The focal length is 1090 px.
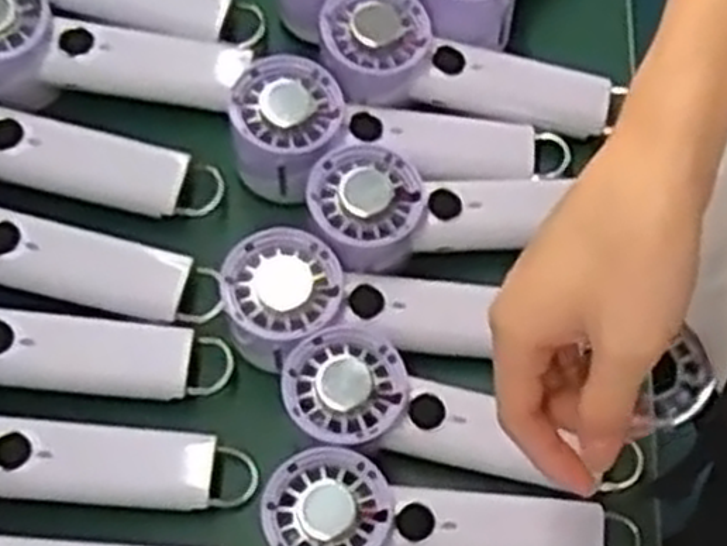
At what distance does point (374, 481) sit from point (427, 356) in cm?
8.6

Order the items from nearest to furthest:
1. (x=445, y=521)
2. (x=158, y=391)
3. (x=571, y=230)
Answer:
(x=571, y=230) < (x=445, y=521) < (x=158, y=391)

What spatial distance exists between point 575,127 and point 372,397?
0.731 feet

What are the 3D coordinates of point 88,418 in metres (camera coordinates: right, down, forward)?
(-0.145, 0.079, 0.618)

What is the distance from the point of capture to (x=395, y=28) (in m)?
0.659

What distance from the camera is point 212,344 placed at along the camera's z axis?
0.636 meters

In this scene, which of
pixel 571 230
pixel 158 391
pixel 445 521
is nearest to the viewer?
pixel 571 230

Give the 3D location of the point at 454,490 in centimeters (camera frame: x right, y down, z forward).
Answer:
(4.8, 11.4, 56.8)

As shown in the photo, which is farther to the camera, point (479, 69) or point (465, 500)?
point (479, 69)

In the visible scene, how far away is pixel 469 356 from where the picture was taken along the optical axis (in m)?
0.614

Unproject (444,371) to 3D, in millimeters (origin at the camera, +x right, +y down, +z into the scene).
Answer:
(45, 55, 604)

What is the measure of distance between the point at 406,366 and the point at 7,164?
0.843ft

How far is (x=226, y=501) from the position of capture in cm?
60.6

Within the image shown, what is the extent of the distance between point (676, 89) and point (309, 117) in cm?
31.2

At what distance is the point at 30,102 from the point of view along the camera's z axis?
71.6cm

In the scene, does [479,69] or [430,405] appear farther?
[479,69]

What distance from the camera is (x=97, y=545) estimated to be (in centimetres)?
58.6

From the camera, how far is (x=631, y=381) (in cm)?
37.6

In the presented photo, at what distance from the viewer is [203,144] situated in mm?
686

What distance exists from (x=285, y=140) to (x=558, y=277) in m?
0.294

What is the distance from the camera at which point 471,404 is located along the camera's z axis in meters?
0.584

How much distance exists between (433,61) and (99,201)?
8.28 inches

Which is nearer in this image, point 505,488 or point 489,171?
point 505,488
